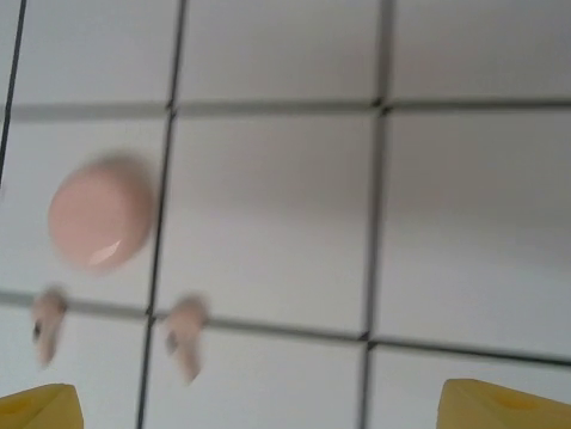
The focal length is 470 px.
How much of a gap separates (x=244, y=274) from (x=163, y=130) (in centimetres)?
8.2

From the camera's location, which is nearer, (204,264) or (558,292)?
(558,292)

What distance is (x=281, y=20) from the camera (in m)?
0.23

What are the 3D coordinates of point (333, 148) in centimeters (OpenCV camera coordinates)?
(2.1, -2.9, 21.1)

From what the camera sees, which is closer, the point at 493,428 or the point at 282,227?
the point at 493,428

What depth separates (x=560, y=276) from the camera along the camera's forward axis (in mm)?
186

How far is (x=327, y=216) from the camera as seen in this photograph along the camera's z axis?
0.21m

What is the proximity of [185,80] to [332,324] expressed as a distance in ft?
0.44

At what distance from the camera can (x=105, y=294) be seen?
0.22 meters

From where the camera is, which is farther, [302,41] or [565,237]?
[302,41]

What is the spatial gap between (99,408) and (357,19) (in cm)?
21.6

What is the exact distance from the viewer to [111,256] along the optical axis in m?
0.21

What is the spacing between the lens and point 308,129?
215 millimetres

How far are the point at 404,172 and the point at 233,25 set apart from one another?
0.356 ft

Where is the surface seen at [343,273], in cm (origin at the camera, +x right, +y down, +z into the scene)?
(2.4, 2.5, 20.2)

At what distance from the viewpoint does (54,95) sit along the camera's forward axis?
246mm

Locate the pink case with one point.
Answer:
(99, 218)

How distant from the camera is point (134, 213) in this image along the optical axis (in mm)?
209
